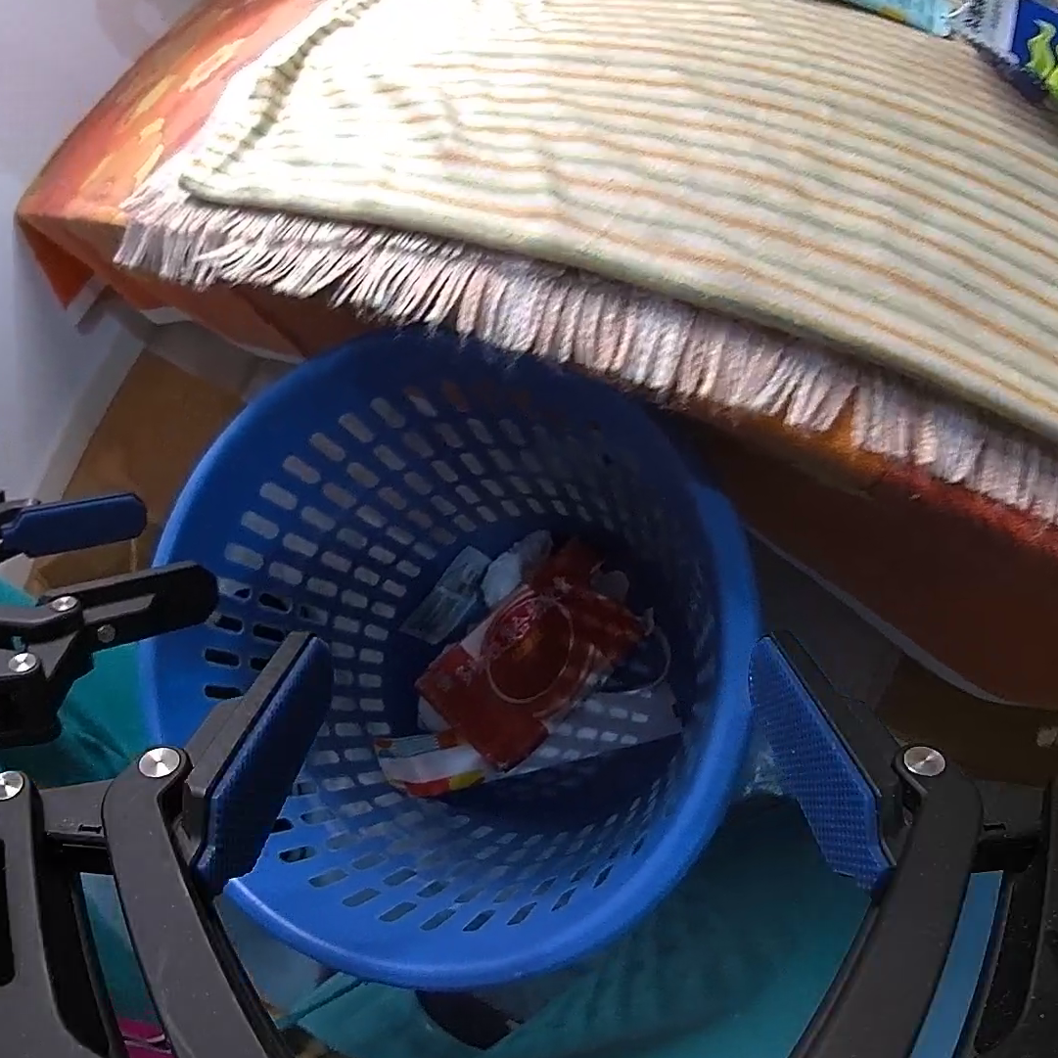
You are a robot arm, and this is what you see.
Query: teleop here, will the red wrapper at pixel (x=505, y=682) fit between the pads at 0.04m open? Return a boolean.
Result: False
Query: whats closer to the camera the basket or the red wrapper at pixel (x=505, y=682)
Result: The basket
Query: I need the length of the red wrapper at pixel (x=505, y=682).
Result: About 0.128m
